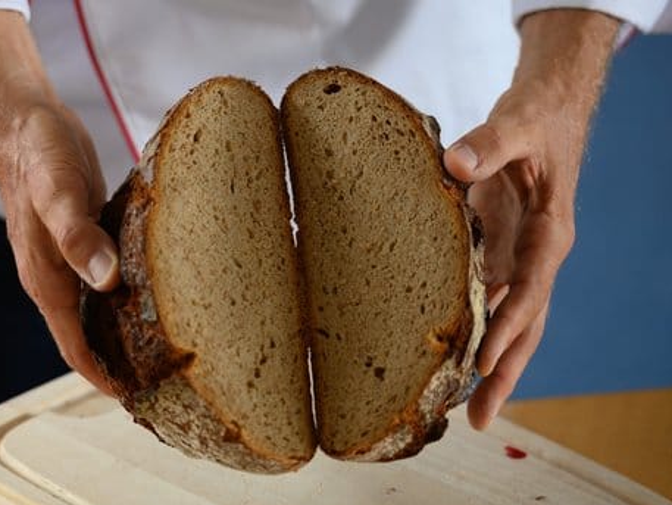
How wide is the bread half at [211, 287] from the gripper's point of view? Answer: 4.8 inches
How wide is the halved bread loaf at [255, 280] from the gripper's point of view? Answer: 9.2 inches
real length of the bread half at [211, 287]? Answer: 8.3 inches
